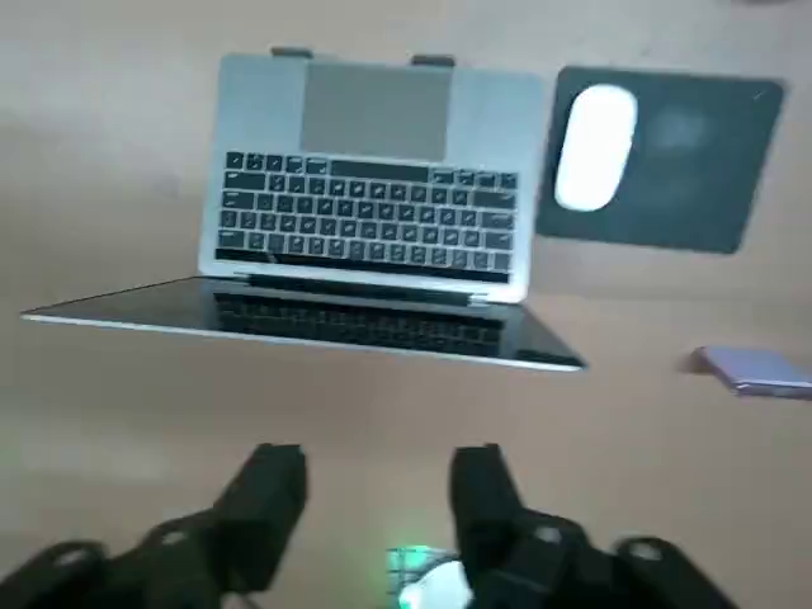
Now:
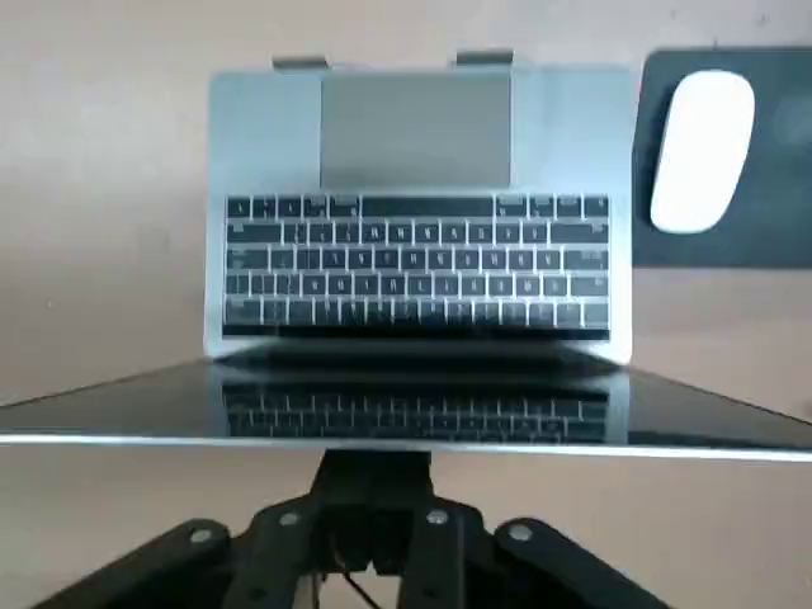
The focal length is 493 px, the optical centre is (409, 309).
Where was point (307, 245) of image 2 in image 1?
[285, 193]
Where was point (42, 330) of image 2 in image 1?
[64, 253]
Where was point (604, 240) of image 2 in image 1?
[511, 207]
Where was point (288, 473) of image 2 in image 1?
[258, 391]
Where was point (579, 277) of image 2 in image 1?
[490, 233]
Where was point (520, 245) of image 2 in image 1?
[447, 205]
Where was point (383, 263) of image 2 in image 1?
[342, 211]
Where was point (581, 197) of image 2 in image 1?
[496, 172]
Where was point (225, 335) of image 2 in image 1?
[216, 258]
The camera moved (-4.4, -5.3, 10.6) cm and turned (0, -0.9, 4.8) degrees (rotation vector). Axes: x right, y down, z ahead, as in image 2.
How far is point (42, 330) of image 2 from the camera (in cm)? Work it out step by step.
Match in image 1: (64, 253)
Lens distortion: small
Corrected for the turn = (64, 253) rotated by (0, 0.9, -4.8) degrees = (72, 282)
Disparity in y = 282 - 330 = -48 px
Pixels from centre = 282 - 309 = -27 px
Depth = (focal length * move down - pixels from centre * move ahead) / disparity = (493 * (-5.3) - (-27) * 10.6) / (-48) = (-2612.9 - (-286.2)) / (-48) = -2326.7 / (-48) = 48.5 cm
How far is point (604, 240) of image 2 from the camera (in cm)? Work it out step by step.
Match in image 1: (511, 207)
Lens distortion: small
Corrected for the turn = (511, 207) rotated by (0, 0.9, -4.8) degrees = (510, 198)
Disparity in x = 510 - 604 = -94 px
Pixels from centre = 510 - 409 = 101 px
Depth = (focal length * move right - pixels from centre * move ahead) / disparity = (493 * (-4.4) - 101 * 10.6) / (-94) = (-2169.2 - 1070.6) / (-94) = -3239.8 / (-94) = 34.5 cm
